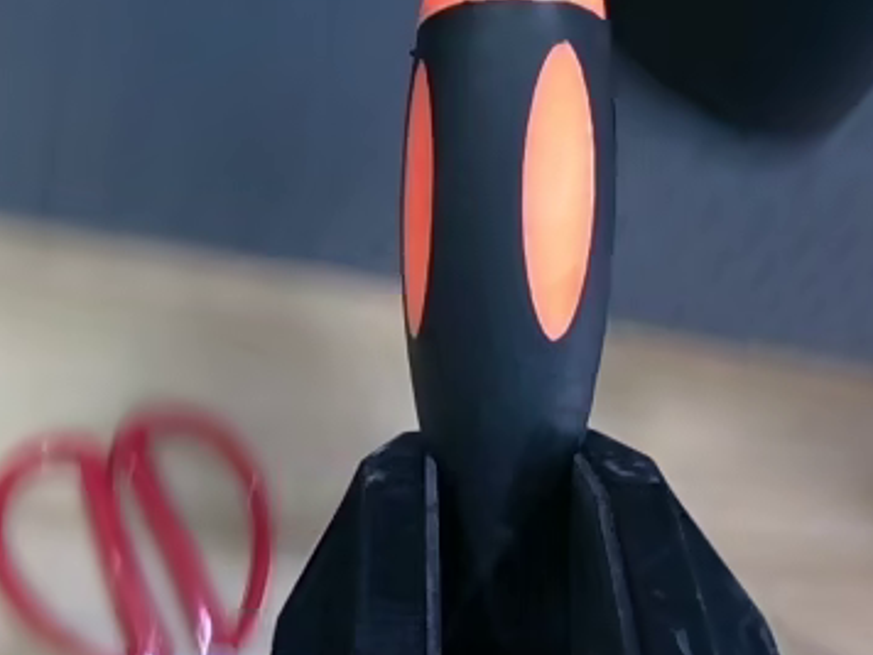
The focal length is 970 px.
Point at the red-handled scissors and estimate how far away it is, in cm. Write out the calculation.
Location: (126, 459)
Opposite edges: (13, 607), (263, 482)
Apparent size = √((263 − 13)² + (607 − 482)²) = 280 px
True size ≈ 9.3 cm
Distance from the camera = focal length × true size / apparent size = 970 × 9.3 / 280 = 32.2 cm
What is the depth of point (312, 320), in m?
0.394
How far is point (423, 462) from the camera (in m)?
0.116
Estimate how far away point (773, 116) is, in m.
0.184
